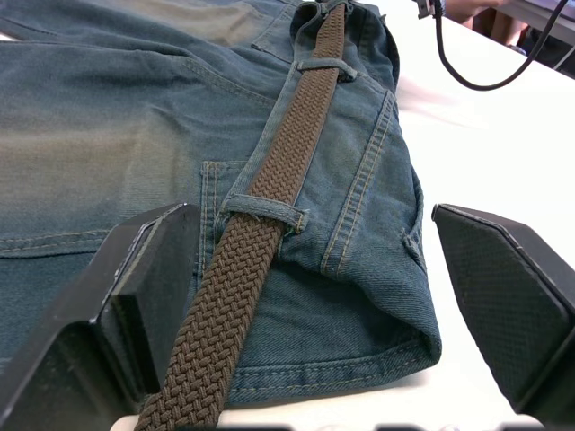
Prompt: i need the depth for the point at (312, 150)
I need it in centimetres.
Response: Approximately 21.3 cm

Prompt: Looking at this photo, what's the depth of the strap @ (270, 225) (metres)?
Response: Approximately 0.172 m

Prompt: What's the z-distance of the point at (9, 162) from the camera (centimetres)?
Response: Approximately 20.1 cm

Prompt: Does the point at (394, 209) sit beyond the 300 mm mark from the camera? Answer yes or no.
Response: No

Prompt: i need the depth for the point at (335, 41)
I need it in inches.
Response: Approximately 11.3 in

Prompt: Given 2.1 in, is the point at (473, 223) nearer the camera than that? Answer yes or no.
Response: No

